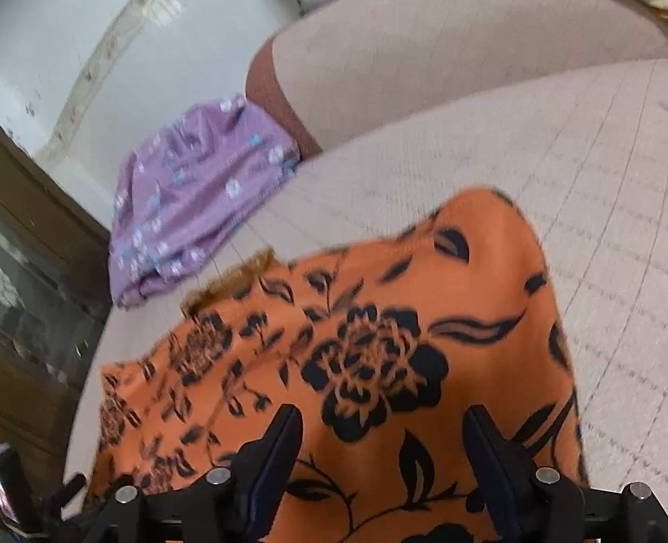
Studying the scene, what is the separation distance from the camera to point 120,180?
29.59 inches

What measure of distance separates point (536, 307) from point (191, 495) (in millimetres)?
147

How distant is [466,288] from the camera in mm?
162

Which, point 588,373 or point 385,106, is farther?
point 385,106

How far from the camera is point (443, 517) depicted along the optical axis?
0.10 meters

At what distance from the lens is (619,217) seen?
0.16 meters

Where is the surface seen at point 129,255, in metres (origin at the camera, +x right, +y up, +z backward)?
(-0.342, 0.039, -0.482)

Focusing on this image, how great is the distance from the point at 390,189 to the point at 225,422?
0.25 metres

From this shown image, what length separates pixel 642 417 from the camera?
0.298ft

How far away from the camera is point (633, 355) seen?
111 mm

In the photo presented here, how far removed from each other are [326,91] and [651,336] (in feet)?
1.58

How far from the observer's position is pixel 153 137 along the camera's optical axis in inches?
27.12

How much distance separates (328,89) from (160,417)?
461 mm

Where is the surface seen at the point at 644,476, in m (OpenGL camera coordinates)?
(0.132, -0.084, -0.074)

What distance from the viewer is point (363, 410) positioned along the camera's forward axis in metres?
0.15

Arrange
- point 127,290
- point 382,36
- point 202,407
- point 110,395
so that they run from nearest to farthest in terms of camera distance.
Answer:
point 202,407, point 110,395, point 382,36, point 127,290

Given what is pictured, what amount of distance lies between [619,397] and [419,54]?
44.9 cm

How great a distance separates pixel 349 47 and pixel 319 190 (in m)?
0.23

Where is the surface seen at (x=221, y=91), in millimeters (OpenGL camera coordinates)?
(-303, 472, -746)

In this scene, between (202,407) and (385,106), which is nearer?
(202,407)

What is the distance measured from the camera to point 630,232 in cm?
14.6

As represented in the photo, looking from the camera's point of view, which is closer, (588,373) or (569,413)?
(569,413)

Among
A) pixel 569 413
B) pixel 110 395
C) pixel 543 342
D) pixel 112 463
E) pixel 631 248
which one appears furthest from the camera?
pixel 110 395
